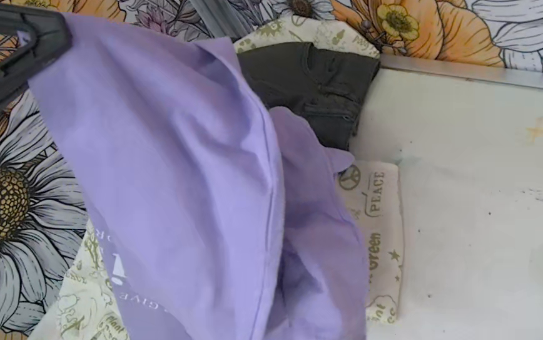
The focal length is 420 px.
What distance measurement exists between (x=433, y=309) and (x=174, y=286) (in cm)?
27.2

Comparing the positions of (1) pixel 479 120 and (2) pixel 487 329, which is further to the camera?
(1) pixel 479 120

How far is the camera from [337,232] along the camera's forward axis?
262 millimetres

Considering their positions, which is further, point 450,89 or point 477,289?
point 450,89

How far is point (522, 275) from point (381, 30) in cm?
36.4

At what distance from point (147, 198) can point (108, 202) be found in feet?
0.071

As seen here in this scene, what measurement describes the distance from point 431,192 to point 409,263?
0.263ft

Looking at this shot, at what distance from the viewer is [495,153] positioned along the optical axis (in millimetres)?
439

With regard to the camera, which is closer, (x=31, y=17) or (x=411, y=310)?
(x=31, y=17)

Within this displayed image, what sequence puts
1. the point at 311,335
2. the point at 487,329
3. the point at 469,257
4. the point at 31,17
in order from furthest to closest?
the point at 469,257
the point at 487,329
the point at 311,335
the point at 31,17

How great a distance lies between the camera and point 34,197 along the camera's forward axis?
0.657m

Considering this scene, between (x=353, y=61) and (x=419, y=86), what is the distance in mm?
102

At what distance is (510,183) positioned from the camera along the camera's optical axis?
1.357ft

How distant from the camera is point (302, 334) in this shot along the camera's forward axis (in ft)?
0.827

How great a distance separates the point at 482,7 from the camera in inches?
18.25

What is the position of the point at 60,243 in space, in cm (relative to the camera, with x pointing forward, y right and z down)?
(70.4, -33.3, 10.9)

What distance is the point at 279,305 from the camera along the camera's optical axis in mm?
249

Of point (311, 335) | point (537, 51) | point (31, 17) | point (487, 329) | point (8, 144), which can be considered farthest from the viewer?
point (8, 144)

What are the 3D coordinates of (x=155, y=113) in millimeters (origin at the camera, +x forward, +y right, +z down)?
(215, -57, -26)

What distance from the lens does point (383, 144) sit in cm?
51.4

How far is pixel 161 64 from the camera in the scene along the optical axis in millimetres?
214

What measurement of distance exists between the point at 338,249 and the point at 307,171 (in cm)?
4.9

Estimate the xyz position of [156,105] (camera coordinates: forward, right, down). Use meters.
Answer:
(0.215, -0.056, -0.030)
